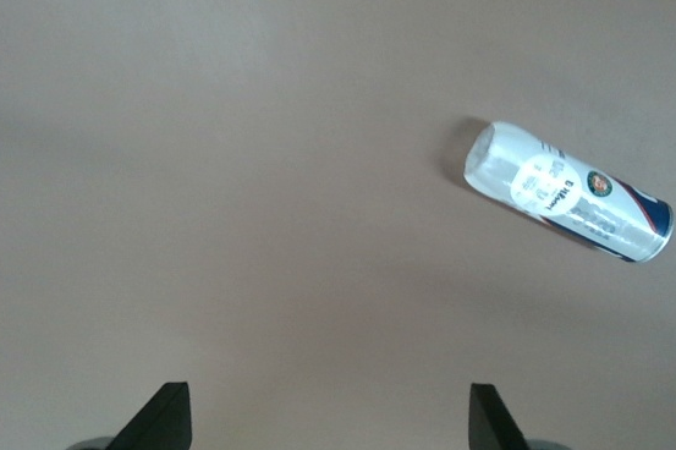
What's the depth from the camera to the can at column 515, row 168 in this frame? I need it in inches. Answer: 18.1
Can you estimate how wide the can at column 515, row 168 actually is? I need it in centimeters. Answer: 6.9
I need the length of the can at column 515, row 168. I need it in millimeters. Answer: 217
